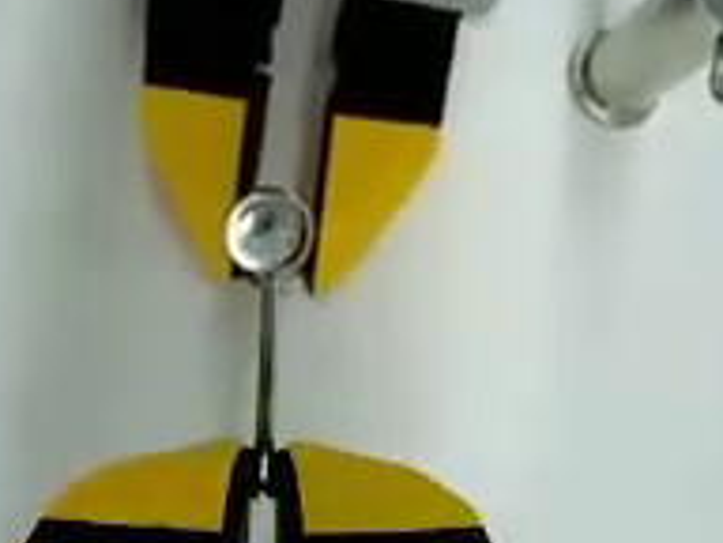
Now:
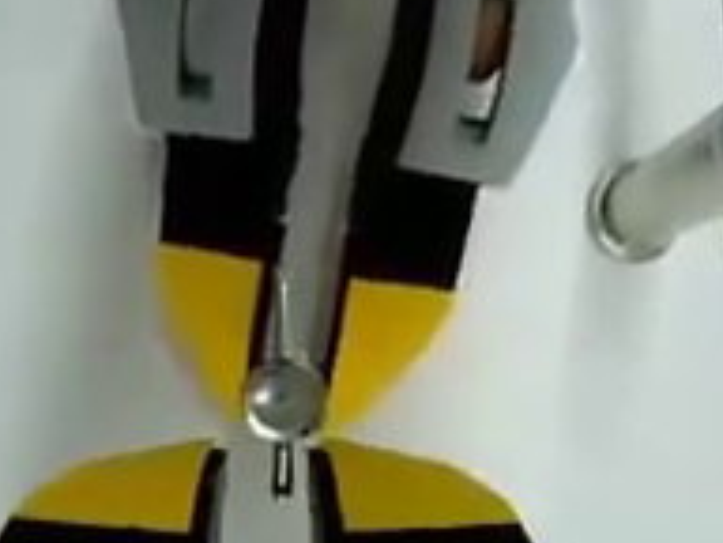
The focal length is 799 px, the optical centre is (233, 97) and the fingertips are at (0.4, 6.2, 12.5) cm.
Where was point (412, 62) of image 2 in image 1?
out of view
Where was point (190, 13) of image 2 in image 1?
out of view
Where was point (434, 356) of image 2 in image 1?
[422, 204]
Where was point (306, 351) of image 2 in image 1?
[293, 191]
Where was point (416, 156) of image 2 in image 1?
out of view
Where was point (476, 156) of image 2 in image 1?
out of view
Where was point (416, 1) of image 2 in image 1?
out of view
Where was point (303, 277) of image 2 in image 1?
[286, 142]
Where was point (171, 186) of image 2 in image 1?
[153, 28]
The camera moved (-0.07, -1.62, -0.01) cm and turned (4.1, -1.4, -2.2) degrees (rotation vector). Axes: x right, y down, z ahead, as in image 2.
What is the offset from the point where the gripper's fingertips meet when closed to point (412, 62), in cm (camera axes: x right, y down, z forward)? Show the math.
Match in image 1: out of view, so can't triangulate
Depth by eye ≈ 13.6 cm
Right of the camera = (x - centre x) * depth / focal length = (412 - 233) * 13.6 / 799 = 3.0 cm
Down from the camera = (y - centre y) * depth / focal length = (62 - 97) * 13.6 / 799 = -0.6 cm
Offset = (right, down, depth) - fingertips = (3.0, -0.6, 13.6) - (0.4, 6.2, 12.5) = (2.6, -6.8, 1.1) cm
Between the fingers? no
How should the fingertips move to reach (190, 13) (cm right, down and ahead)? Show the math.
Match in image 1: out of view, so can't triangulate
Depth by eye ≈ 14.1 cm
Right of the camera = (x - centre x) * depth / focal length = (190 - 233) * 14.1 / 799 = -0.8 cm
Down from the camera = (y - centre y) * depth / focal length = (13 - 97) * 14.1 / 799 = -1.5 cm
Offset = (right, down, depth) - fingertips = (-0.8, -1.5, 14.1) - (0.4, 6.2, 12.5) = (-1.2, -7.7, 1.6) cm
Between the fingers? no
